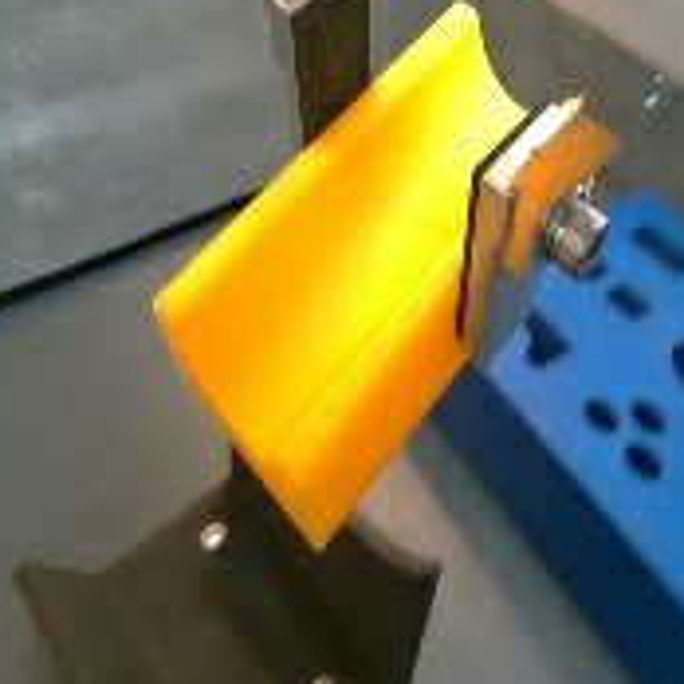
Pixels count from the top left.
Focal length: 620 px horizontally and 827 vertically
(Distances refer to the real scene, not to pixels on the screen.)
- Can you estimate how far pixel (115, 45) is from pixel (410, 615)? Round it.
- 36 centimeters
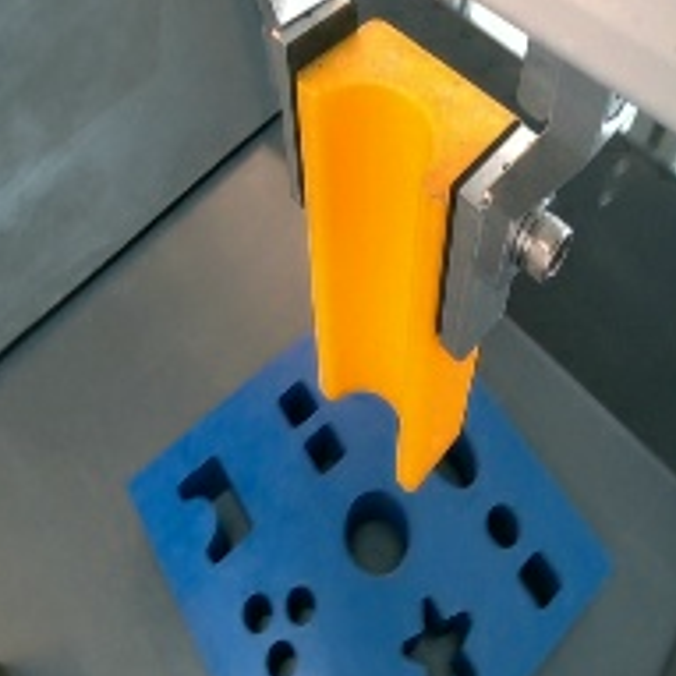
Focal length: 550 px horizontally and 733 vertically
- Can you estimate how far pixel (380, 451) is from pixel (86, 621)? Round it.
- 22 centimeters
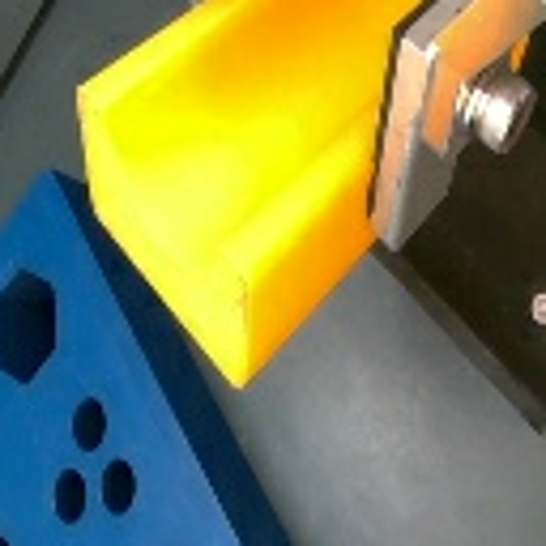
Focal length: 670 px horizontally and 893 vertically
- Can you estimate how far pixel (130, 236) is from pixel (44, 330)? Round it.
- 25 centimeters
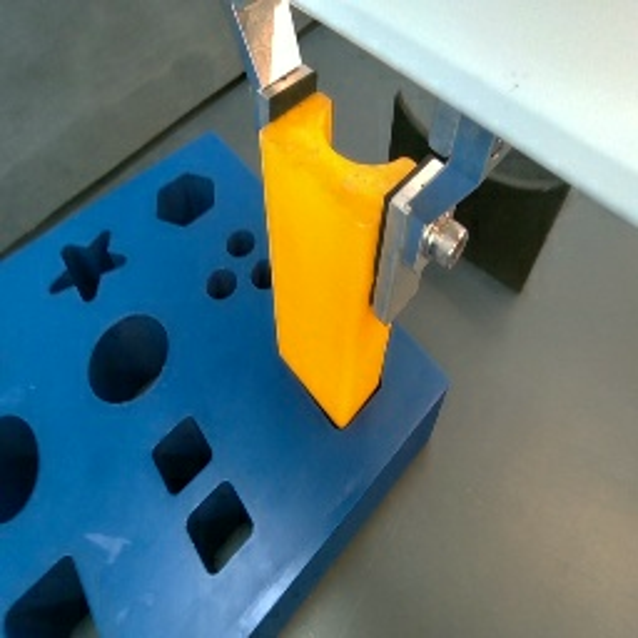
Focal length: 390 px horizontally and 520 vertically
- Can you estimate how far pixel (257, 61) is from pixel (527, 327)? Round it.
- 23 centimeters
